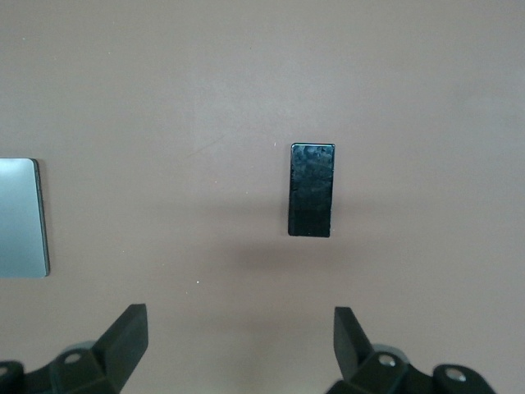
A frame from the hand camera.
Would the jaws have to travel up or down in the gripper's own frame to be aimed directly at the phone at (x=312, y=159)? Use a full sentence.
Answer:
For pointing at the phone at (x=312, y=159), the required vertical shift in the gripper's own frame is up.
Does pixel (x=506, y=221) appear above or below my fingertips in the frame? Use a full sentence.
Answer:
In the frame, pixel (x=506, y=221) is above the fingertips.
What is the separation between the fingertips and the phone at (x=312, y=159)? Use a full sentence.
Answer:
The phone at (x=312, y=159) sits 39.0 cm from the gripper's fingertips.
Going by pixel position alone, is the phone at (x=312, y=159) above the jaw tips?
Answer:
Yes.
